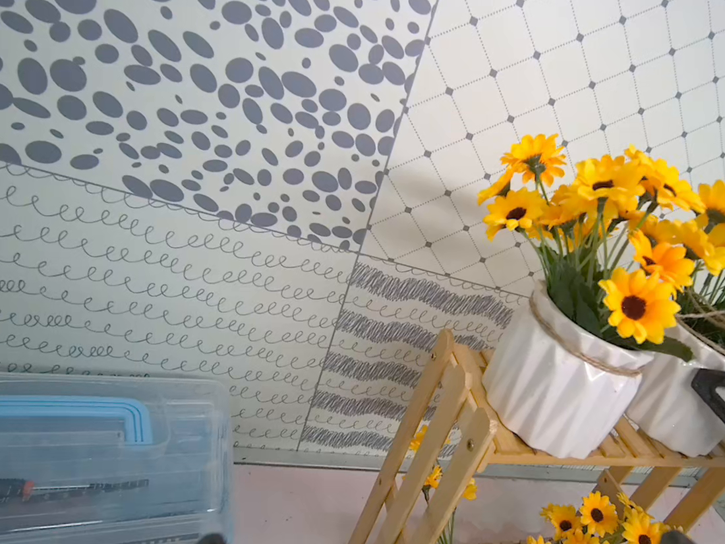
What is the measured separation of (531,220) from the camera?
0.243 metres

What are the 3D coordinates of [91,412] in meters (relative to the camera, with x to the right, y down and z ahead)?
(-0.213, 0.109, 0.398)

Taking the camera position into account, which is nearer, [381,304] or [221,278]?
[221,278]

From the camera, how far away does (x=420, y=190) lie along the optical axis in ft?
1.480

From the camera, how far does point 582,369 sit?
0.233 m

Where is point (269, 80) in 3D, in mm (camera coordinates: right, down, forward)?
(-71, -146, 399)

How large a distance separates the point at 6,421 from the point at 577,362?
410 mm

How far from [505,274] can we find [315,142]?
0.249 metres

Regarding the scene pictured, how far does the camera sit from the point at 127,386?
1.408 feet

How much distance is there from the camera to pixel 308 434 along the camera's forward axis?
579mm

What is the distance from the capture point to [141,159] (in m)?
0.418

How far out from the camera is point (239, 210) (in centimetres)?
44.3

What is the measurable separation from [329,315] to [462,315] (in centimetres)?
15.7

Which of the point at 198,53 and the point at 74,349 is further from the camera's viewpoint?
the point at 74,349

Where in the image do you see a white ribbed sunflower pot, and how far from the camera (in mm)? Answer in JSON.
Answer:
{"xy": [670, 408], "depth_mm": 287}

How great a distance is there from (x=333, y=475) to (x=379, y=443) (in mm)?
82

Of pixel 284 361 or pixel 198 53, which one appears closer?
pixel 198 53

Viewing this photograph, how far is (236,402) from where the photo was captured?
0.543m
